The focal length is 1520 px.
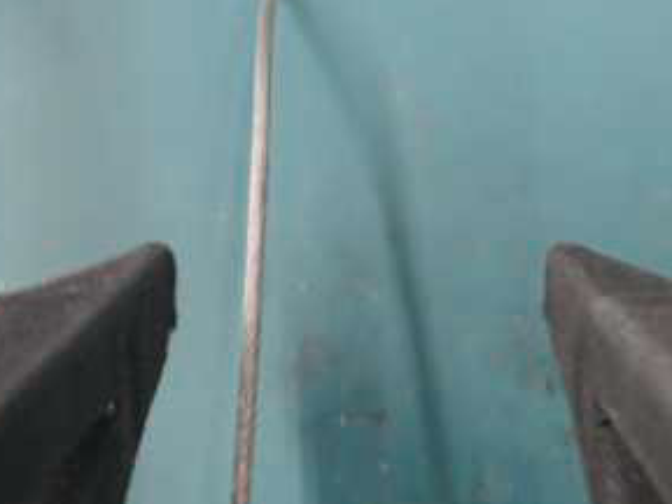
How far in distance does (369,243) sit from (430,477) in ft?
0.10

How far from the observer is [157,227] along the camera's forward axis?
20.2 centimetres

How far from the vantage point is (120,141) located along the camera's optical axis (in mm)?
205

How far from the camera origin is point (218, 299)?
0.654ft

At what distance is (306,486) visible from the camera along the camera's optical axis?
0.19m

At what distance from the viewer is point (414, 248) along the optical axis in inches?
7.82

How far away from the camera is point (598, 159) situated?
0.660 ft

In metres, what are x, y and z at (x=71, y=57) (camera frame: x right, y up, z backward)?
(-0.036, 0.027, -0.209)

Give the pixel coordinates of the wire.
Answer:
[250,346]

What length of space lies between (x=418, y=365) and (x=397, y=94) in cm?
3.7

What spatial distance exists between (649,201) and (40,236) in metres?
0.08

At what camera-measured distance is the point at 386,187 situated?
0.659ft

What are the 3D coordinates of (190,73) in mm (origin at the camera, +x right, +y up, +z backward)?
(-20, 24, -207)

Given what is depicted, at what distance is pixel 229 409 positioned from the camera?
195mm
